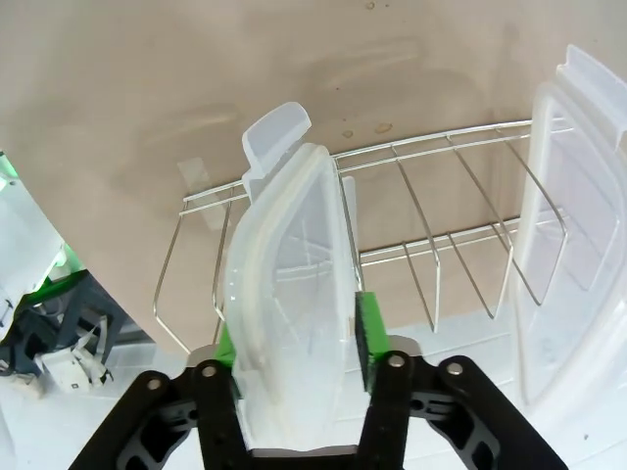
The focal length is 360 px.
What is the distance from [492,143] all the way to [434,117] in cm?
4.8

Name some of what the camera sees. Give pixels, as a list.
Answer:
- wire rack [431,246]
- upright clear lid [295,284]

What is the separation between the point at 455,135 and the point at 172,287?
0.886 feet

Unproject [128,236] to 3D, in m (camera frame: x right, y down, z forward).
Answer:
(-0.160, -0.005, 0.273)

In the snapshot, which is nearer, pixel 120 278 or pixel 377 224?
pixel 377 224

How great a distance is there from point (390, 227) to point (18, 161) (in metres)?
0.32

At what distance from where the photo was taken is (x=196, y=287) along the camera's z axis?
31.3 cm

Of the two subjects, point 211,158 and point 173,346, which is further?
point 173,346

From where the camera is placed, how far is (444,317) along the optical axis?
0.34 metres

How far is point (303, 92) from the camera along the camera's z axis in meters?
0.20

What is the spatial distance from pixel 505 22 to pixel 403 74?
0.243ft

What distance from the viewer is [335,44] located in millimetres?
181

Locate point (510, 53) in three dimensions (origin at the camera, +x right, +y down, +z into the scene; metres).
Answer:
(0.118, -0.115, 0.174)

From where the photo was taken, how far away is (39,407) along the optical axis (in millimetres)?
1800

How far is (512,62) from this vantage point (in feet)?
0.58

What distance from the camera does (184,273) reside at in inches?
11.87

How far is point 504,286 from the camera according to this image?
305mm
